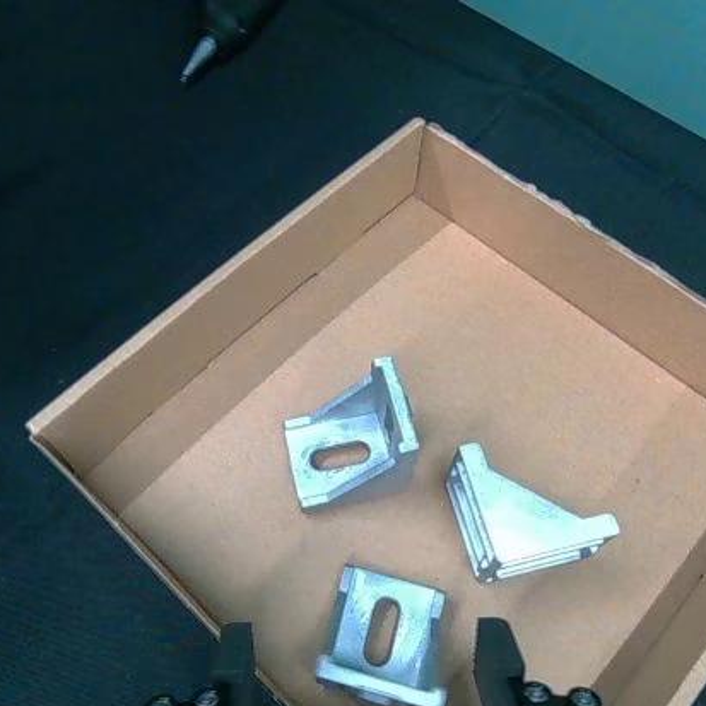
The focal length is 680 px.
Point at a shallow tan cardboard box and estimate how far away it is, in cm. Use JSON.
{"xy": [546, 346], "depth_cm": 27.6}
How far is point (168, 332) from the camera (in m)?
0.238
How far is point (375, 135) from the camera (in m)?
0.329
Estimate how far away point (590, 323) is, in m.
0.280
